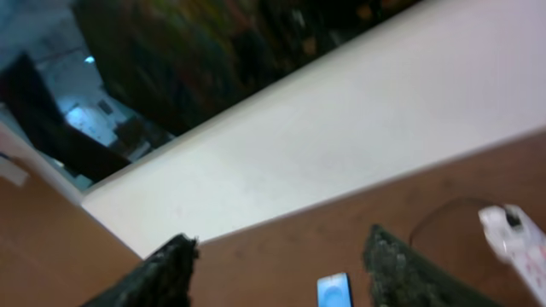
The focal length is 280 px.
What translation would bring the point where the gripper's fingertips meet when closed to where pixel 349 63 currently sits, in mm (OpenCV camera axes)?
(179, -236, 532)

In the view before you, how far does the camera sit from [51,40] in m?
0.760

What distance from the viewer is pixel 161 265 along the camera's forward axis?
7.2cm

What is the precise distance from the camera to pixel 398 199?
704 mm

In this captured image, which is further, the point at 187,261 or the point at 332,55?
the point at 332,55

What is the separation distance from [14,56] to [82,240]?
618mm

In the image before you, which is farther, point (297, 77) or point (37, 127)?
point (37, 127)

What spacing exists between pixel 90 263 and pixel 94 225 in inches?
5.22

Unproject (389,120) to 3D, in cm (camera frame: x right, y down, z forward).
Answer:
(29.4, -7.8, 68.3)

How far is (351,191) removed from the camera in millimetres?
815

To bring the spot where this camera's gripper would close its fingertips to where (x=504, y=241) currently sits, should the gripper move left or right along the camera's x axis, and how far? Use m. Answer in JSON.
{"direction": "right", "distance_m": 0.384}

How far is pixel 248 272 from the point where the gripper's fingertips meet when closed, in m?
0.759

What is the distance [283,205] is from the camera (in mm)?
879

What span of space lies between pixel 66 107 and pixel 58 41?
7.87 inches

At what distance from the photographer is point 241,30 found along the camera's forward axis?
2.269 ft

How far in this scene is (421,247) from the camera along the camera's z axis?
0.576m

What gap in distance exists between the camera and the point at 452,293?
0.055 meters

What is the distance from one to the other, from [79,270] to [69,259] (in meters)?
0.051

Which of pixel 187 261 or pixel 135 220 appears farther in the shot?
pixel 135 220

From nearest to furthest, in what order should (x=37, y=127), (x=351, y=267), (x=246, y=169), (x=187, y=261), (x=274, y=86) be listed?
(x=187, y=261) < (x=351, y=267) < (x=274, y=86) < (x=246, y=169) < (x=37, y=127)

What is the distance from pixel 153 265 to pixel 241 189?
2.634 feet

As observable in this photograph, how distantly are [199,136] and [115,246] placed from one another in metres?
0.641

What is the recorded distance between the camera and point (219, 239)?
99.5 cm

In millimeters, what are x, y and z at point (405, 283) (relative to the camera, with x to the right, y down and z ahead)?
(33, 32, 68)

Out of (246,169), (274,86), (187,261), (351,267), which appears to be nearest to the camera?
(187,261)

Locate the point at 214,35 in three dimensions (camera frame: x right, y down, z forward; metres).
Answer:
(-0.143, -0.299, 0.706)

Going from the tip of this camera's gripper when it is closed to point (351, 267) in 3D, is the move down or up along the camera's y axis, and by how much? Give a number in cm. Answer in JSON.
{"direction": "down", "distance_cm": 22.7}
